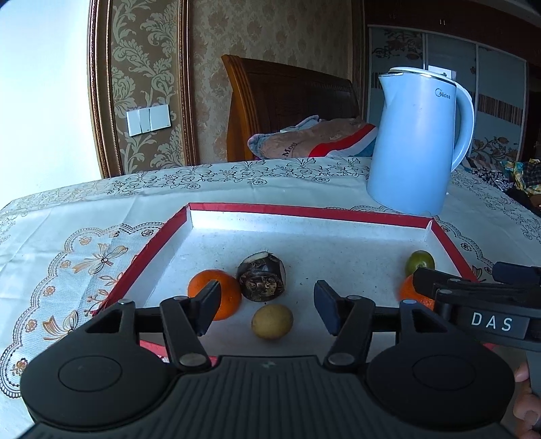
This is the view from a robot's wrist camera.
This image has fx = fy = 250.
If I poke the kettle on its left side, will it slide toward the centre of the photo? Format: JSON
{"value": "no"}
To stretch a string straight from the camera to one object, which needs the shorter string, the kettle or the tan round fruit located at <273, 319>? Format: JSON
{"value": "the tan round fruit"}
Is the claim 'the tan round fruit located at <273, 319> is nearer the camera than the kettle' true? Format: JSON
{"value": "yes"}
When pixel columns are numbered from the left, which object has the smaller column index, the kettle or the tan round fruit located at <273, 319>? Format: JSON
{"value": "the tan round fruit"}
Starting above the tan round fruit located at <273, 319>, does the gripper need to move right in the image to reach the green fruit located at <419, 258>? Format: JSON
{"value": "yes"}
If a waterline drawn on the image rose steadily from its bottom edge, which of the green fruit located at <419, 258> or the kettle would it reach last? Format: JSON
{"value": "the kettle"}
